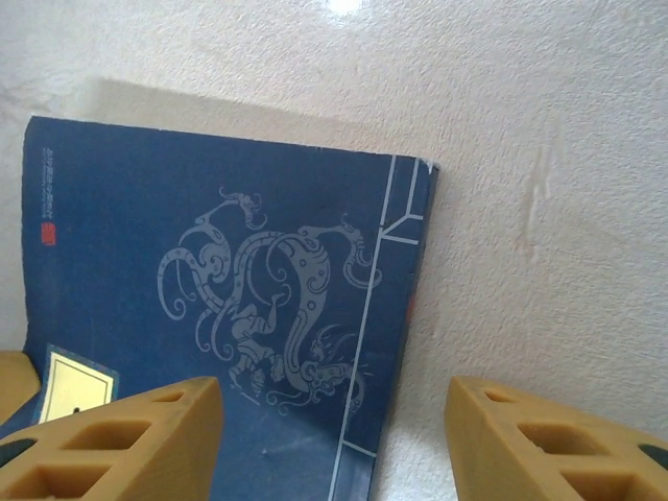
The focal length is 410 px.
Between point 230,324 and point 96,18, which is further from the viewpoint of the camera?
point 96,18

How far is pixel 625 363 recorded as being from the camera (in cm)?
8.1

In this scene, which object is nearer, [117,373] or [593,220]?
[593,220]

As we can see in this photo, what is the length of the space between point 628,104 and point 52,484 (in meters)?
0.122

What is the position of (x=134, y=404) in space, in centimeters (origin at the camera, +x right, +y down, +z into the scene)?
(-3.7, 2.9, 7.7)

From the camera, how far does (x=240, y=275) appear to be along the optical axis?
10.9 centimetres

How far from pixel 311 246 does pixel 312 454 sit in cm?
5.2

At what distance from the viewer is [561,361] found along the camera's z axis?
86mm

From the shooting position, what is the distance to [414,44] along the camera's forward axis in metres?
0.101

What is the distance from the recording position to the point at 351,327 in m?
0.097

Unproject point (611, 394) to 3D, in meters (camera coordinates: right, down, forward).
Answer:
(0.056, 0.029, 0.082)

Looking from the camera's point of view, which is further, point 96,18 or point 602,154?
point 96,18

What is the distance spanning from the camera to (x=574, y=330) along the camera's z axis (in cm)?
8.5

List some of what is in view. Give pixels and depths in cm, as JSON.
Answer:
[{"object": "cover", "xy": [209, 292], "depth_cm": 11.3}]

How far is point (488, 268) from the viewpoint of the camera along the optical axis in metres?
0.092

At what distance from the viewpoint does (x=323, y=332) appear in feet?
0.327

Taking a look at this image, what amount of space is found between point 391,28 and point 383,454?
0.351 feet

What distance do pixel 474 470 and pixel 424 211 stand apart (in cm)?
5.2
